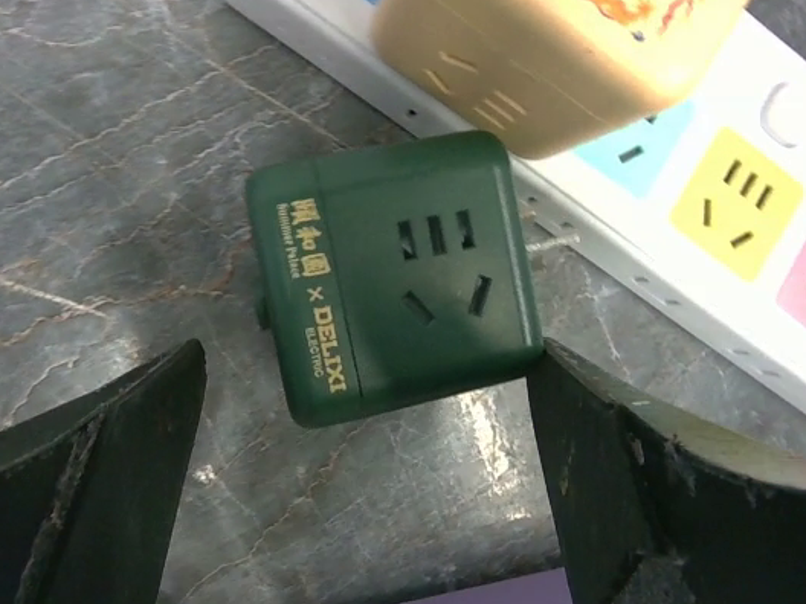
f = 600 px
If you stood facing the lens, would the white power strip be on your right compared to the beige cube plug?
Answer:
No.
If the white power strip gets picked up only if it is not closer to the camera than the beige cube plug, does the white power strip get picked up?
Answer:
Yes.
Which direction, right or left, should a viewer glance to move from the white power strip over to the beige cube plug in this picture?
Answer:
Left.
Someone ordered these by distance from the lens, farthest first: the beige cube plug, then the white power strip. Is that correct or wrong?
Answer:
Wrong.
